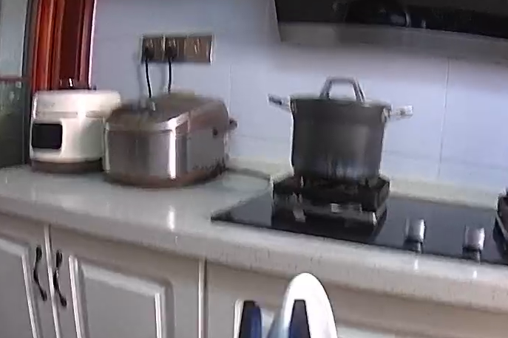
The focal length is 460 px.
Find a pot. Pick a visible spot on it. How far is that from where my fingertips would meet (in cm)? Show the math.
Where the fingertips would meet: at (273, 322), depth ~ 13.1 cm
Pot: at (336, 132), depth ~ 85.6 cm
Forward = object depth - fingertip depth = 85.6 - 13.1 = 72.5 cm
Right of the fingertips ~ 11.7 cm
Down from the fingertips ~ -17.1 cm
Straight-line distance = sqrt(forward**2 + right**2 + down**2) = sqrt(72.5**2 + 11.7**2 + (-17.1)**2) = 75.4 cm
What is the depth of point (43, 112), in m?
1.09
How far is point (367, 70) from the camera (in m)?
1.16
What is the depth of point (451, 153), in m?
1.13
